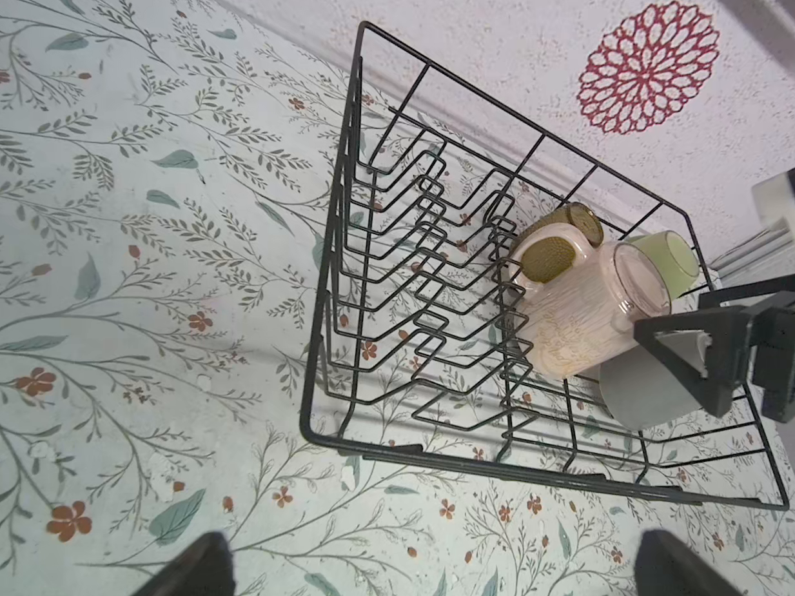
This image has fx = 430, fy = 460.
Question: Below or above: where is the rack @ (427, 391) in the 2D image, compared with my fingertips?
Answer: above

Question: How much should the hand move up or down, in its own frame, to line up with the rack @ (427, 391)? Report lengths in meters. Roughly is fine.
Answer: down: 0.14 m

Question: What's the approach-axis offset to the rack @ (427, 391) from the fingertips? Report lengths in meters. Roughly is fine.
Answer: 0.25 m

